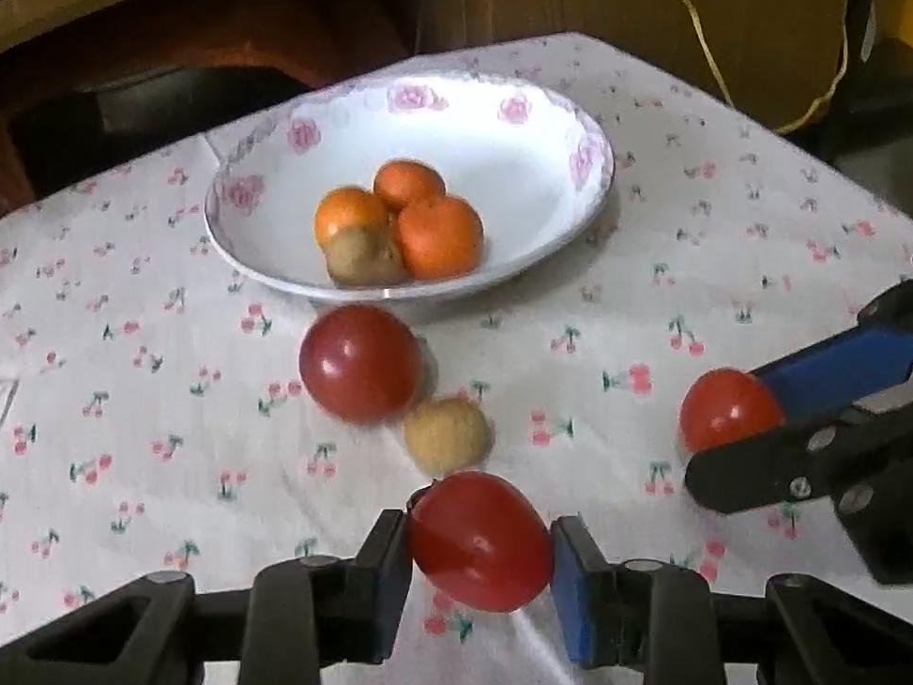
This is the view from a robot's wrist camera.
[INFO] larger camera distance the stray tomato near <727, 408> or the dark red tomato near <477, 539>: stray tomato
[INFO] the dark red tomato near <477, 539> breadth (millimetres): 34
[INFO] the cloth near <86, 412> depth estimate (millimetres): 253
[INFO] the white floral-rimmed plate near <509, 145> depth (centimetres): 34.5
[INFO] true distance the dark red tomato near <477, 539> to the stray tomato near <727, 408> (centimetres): 7.5
